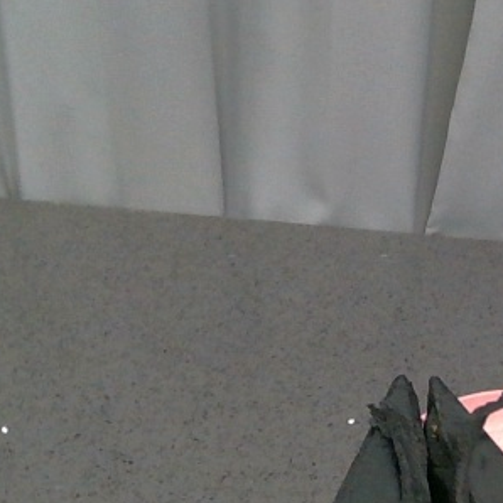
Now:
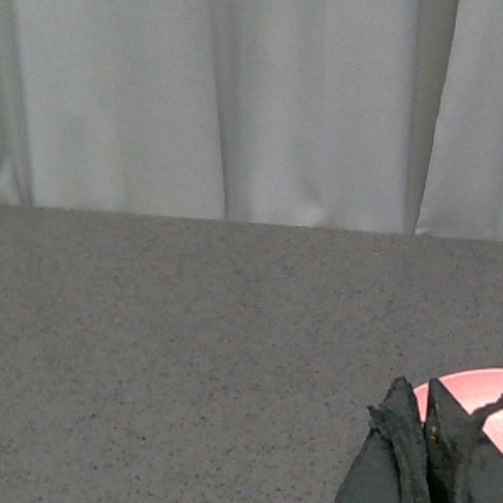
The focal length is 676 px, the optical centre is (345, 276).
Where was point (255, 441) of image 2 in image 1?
[252, 466]
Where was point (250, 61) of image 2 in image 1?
[251, 48]
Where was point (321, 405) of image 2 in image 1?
[324, 426]
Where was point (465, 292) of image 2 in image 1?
[478, 299]
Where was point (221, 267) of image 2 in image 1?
[219, 269]
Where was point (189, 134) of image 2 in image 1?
[186, 125]
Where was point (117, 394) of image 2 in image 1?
[103, 411]
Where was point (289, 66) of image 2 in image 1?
[293, 54]
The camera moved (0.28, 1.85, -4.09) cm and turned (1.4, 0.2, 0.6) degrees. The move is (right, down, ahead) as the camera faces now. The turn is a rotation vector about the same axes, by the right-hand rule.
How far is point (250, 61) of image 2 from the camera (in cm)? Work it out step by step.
In image 1: (251, 48)
Lens distortion: small
Corrected for the turn = (251, 48) rotated by (-1.4, -0.2, -0.6) degrees = (247, 67)
Shift in y = 67 - 61 = 6 px, too small to triangulate
Estimated depth ≈ 63.7 cm
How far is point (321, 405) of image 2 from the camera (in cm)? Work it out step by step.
In image 1: (324, 426)
Lens distortion: small
Corrected for the turn = (324, 426) rotated by (-1.4, -0.2, -0.6) degrees = (323, 444)
Shift in y = 444 - 405 = 39 px
Pixels from centre = 444 - 276 = 168 px
Depth = (focal length * move down - pixels from centre * move ahead) / shift = (676 * 1.85 - 168 * (-4.09)) / 39 = (1250.6 - (-687.12)) / 39 = 1937.72 / 39 = 49.7 cm
